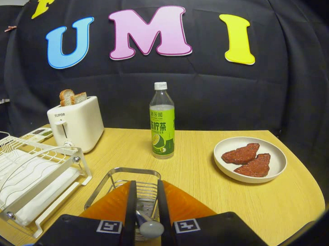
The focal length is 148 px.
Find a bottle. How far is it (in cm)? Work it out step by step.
Position in the image: (162, 120)
Opposite edges: (150, 120), (174, 120)
Apparent size = 174 - 150 = 24 px
Real size: about 5.7 cm
Depth = focal length * real size / apparent size = 148 * 5.7 / 24 = 35.1 cm
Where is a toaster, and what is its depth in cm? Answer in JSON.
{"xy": [76, 125], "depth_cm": 36.8}
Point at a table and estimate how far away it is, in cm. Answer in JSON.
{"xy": [241, 202], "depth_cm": 18.9}
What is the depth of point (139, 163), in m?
0.35
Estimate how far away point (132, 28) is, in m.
0.50
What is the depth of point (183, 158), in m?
0.37
